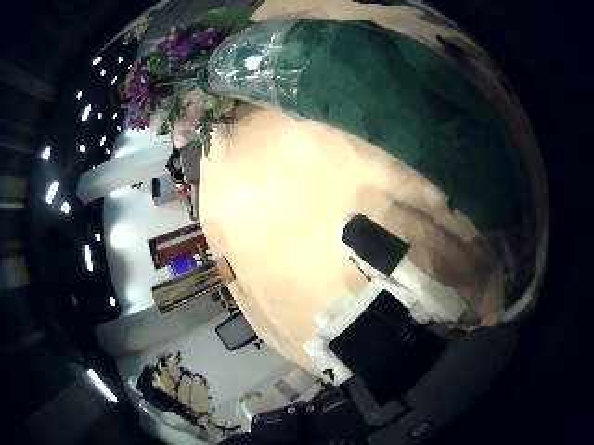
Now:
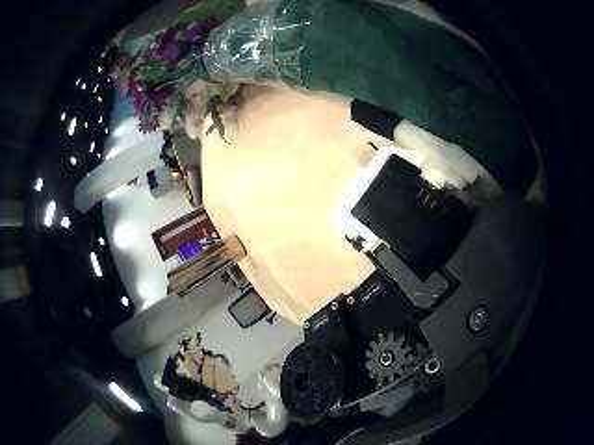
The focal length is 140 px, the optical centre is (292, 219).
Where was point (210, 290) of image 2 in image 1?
[198, 307]
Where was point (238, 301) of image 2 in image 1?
[226, 322]
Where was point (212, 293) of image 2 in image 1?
[200, 311]
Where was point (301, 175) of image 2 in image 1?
[291, 204]
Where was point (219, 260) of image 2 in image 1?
[209, 280]
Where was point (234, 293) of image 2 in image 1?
[223, 314]
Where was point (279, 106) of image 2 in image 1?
[274, 129]
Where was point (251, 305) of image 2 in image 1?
[239, 328]
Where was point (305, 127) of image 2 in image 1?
[298, 152]
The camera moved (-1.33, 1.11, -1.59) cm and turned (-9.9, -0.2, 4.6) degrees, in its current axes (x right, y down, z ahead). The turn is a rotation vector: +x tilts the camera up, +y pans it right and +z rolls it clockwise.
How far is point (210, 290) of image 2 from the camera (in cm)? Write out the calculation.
In image 1: (198, 307)
Lens distortion: too large to triangulate
Depth: about 206.8 cm
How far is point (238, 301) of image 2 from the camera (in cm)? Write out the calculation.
In image 1: (226, 322)
Lens distortion: too large to triangulate
Depth: about 182.9 cm
